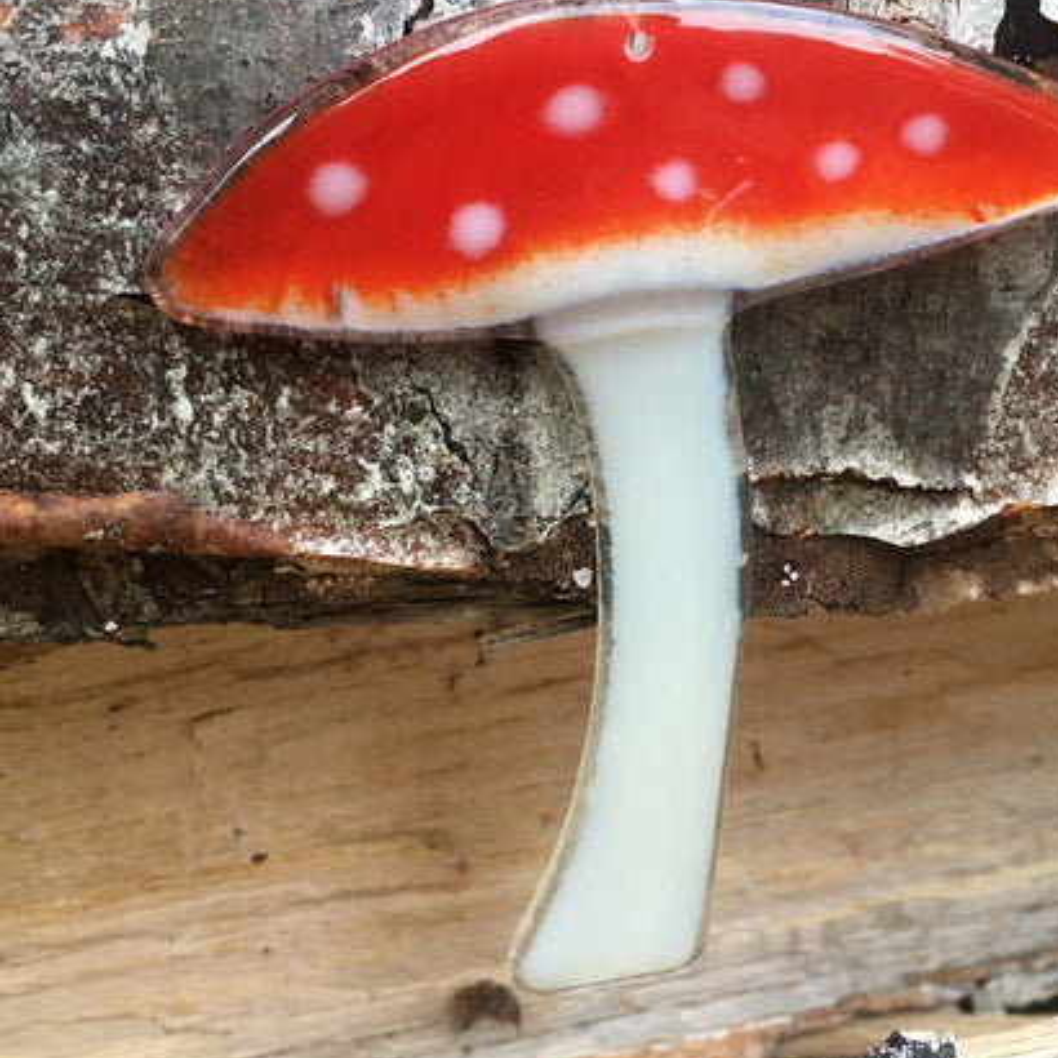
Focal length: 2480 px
Does a 3.4 cm opening suffice to grasp the white mushroom stem at (646, 643) across its width? Yes
Kindly provide the distance between the fused glass mushroom at (630, 313) and the white mushroom stem at (646, 643). (Unit: cm) 3.5 cm
Give me a length estimate for the white mushroom stem at (646, 643). (Unit: cm) 7.0 cm
